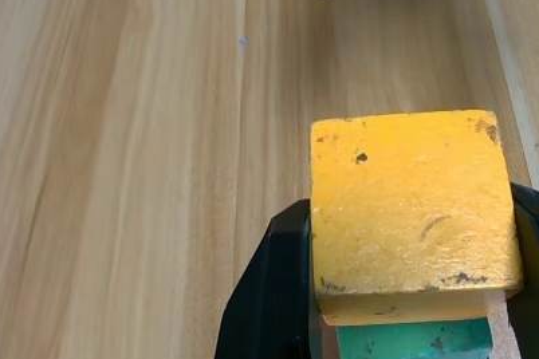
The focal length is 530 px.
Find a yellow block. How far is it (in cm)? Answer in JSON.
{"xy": [413, 232], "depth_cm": 10.1}
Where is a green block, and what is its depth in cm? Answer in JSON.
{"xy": [381, 354], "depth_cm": 13.7}
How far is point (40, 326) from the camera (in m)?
0.240
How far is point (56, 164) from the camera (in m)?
0.280
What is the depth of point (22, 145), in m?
0.289
